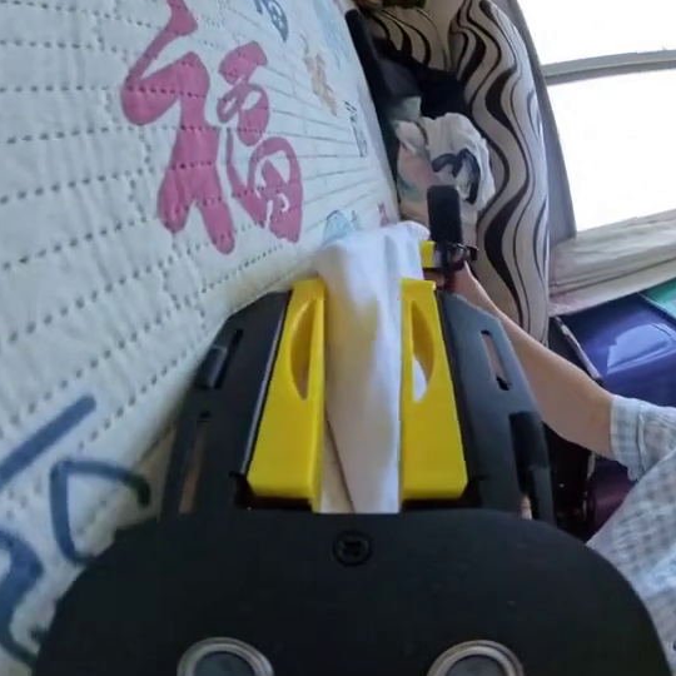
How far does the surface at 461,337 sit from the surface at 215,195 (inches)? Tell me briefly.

Just about 3.8 inches.

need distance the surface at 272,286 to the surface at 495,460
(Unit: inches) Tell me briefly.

Around 4.3 inches.

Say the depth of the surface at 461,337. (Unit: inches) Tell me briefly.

Estimated at 3.7 inches.

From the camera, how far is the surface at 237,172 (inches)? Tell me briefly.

Its depth is about 5.1 inches.

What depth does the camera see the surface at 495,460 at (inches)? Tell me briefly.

Somewhere near 2.7 inches.

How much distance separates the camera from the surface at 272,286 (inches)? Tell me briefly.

Somewhere near 5.8 inches.

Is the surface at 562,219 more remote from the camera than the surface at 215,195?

Yes.

